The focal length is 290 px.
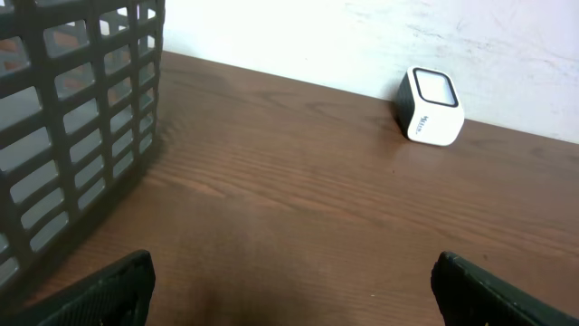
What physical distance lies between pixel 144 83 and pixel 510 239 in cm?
42.6

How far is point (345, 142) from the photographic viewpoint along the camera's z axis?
0.441 meters

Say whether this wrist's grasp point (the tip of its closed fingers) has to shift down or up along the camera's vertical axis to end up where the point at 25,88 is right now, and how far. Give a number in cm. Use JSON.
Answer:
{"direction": "up", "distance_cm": 6.8}

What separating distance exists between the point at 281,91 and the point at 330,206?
27.9cm

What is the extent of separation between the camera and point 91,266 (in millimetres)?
224

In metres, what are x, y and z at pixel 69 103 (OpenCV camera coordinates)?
(-0.122, -0.033, 0.159)

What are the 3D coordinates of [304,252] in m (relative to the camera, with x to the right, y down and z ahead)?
(0.012, 0.083, 0.276)

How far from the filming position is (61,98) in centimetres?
15.5

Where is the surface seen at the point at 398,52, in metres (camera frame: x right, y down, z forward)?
(0.199, -0.208, 0.545)

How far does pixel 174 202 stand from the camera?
0.947 ft

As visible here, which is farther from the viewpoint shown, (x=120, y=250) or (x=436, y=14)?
(x=436, y=14)

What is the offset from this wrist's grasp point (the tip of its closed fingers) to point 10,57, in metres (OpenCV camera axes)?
(-0.120, -0.079, 0.030)

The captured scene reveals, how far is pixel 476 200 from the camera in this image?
1.300 feet

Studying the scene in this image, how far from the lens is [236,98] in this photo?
480mm

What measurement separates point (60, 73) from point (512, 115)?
741 mm

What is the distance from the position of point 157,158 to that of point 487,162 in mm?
504

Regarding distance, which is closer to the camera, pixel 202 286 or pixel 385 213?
pixel 202 286

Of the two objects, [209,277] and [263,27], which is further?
[263,27]

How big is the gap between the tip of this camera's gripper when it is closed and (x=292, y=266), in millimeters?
176

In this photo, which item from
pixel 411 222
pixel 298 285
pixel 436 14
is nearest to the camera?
pixel 298 285

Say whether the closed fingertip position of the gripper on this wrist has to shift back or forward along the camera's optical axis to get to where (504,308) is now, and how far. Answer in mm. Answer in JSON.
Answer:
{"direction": "back", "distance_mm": 31}

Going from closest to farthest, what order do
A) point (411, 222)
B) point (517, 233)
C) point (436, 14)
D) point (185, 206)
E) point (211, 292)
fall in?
1. point (211, 292)
2. point (185, 206)
3. point (411, 222)
4. point (517, 233)
5. point (436, 14)

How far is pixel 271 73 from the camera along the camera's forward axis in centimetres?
58.7

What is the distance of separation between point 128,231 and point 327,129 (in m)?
0.306

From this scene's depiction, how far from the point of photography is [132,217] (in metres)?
0.266

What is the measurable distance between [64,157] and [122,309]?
0.429 ft

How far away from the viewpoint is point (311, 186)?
0.349 metres
